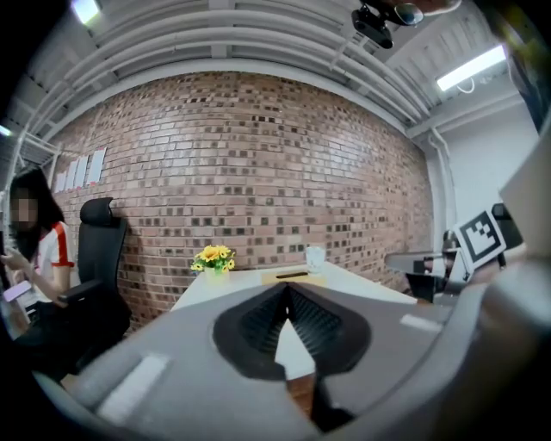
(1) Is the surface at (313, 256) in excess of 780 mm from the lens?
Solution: nope
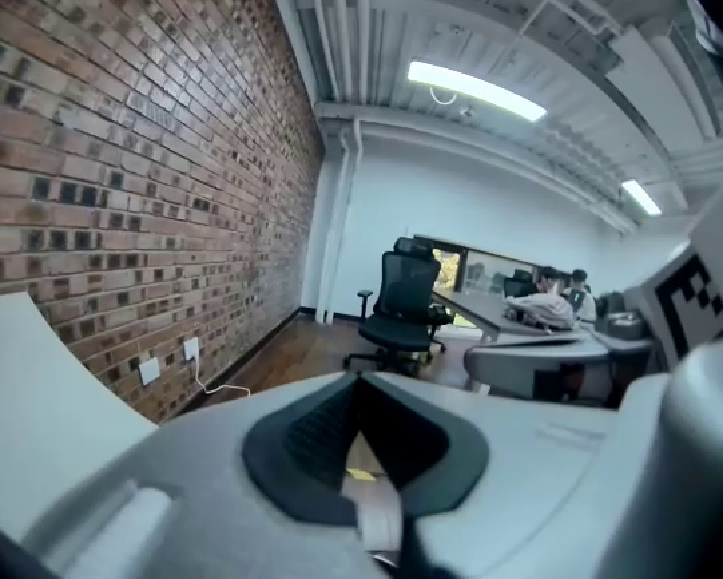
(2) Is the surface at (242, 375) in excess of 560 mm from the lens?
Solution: yep
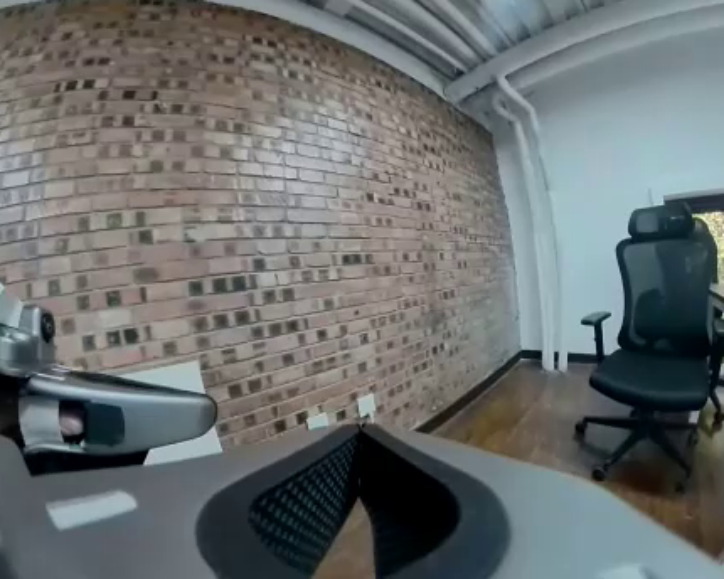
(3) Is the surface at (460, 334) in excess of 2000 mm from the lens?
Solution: nope
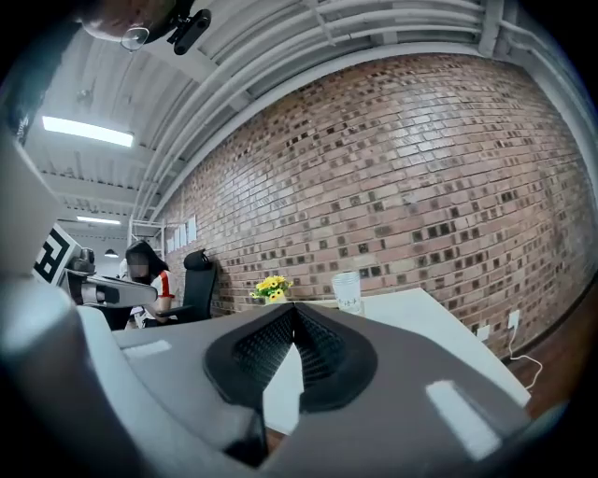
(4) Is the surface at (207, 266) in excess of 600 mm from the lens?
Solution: yep
